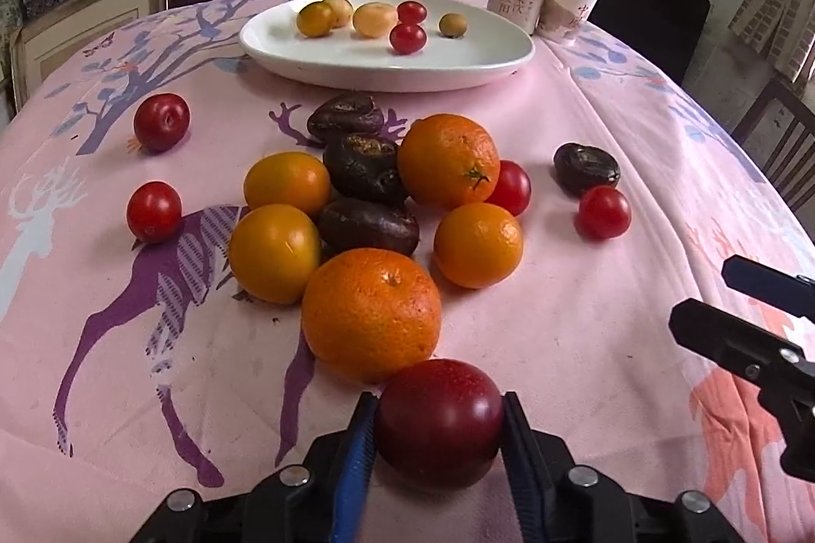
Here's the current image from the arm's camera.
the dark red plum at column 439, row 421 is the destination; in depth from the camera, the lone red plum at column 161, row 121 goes closer
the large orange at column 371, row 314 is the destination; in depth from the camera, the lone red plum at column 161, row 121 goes closer
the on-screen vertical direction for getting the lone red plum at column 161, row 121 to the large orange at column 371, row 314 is down
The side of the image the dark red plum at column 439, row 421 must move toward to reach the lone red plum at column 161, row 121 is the left.
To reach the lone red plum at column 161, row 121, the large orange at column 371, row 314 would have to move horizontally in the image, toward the left.
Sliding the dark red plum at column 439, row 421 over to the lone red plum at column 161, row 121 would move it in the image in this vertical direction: up.
